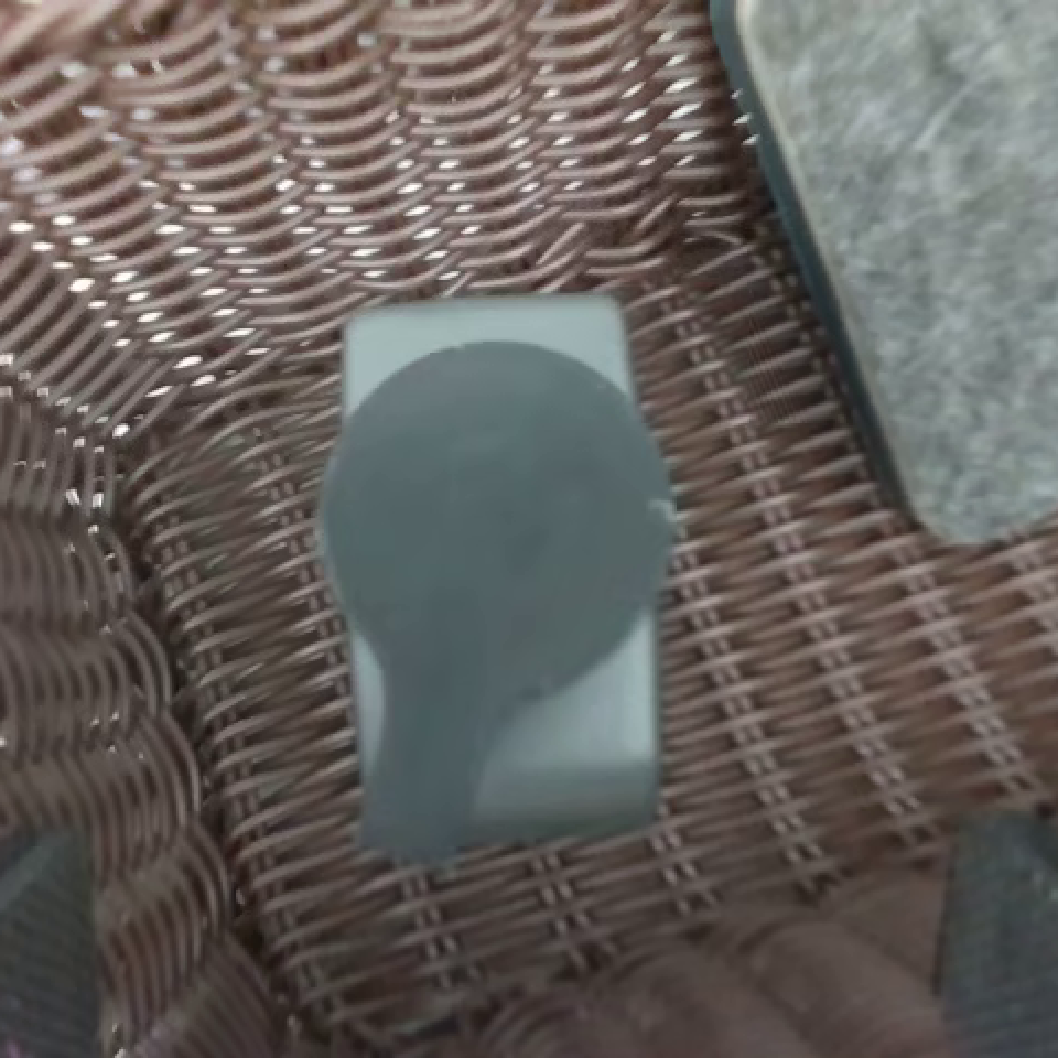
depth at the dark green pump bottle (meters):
0.123
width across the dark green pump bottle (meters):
0.032
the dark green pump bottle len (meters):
0.064
